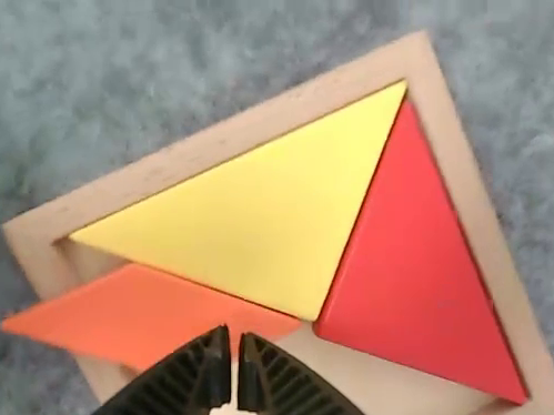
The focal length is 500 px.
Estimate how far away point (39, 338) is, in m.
0.132
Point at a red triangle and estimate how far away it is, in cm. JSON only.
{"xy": [417, 276], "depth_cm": 14.2}
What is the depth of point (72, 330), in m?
0.133
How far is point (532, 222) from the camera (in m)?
0.150
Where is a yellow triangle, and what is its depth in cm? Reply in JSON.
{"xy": [252, 220], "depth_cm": 13.5}
